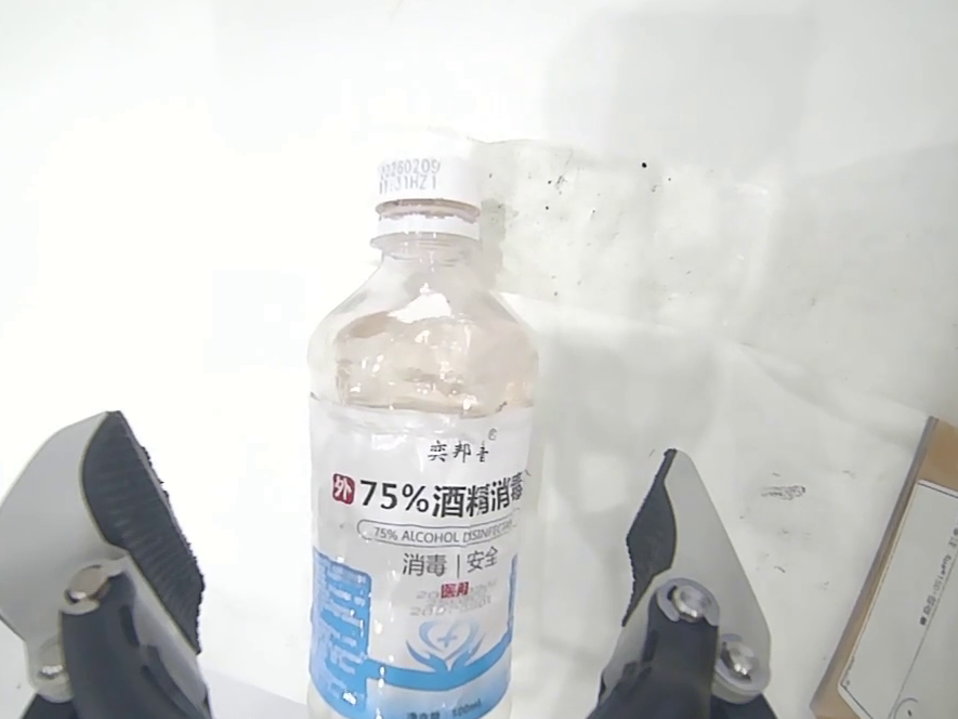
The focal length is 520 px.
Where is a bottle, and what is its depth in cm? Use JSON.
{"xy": [422, 367], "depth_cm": 12.9}
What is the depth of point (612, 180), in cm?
15.8
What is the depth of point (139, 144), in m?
0.192
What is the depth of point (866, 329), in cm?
15.0
